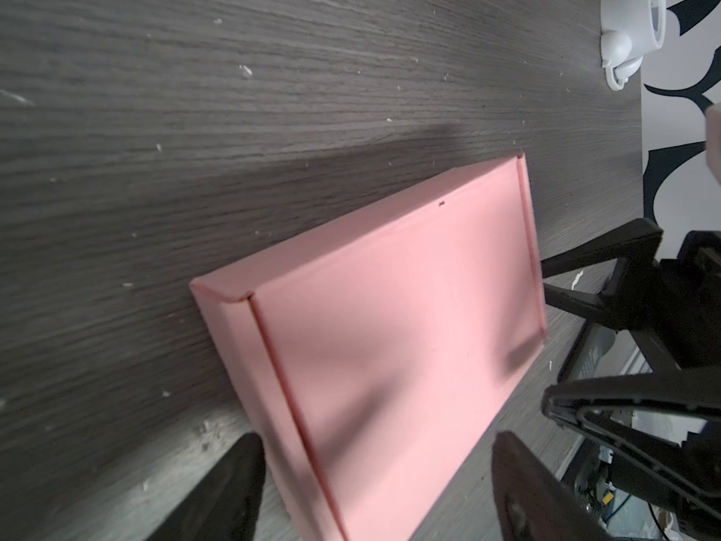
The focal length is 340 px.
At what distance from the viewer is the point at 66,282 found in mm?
93

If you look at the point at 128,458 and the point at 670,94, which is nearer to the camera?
the point at 128,458

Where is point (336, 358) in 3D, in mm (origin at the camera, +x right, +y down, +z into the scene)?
(-6, 23, 97)

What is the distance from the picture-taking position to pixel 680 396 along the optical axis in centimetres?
11.5

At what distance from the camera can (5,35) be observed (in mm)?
84

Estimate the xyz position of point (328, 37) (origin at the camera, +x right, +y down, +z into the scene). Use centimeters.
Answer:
(-1.3, -9.0, 13.8)

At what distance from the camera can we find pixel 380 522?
109 mm

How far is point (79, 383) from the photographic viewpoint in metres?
0.096

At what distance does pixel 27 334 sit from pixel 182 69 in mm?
81

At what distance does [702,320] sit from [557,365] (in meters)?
0.161

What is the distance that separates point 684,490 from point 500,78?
227 mm

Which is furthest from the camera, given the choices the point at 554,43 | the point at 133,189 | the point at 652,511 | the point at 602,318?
the point at 652,511

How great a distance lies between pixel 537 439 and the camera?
0.282 meters

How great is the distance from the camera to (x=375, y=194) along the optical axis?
0.520 ft

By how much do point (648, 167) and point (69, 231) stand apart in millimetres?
707

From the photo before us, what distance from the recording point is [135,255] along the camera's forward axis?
0.102 meters

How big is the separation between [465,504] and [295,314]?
8.01 inches

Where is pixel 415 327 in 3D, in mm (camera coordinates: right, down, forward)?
(20, 18, 117)

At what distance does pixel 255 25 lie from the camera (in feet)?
0.392

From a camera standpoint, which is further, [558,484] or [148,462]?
[148,462]

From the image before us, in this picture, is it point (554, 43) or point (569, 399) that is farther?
point (554, 43)

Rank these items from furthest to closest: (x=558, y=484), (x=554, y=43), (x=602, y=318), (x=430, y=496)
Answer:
(x=554, y=43), (x=602, y=318), (x=430, y=496), (x=558, y=484)

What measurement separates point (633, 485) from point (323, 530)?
413 millimetres
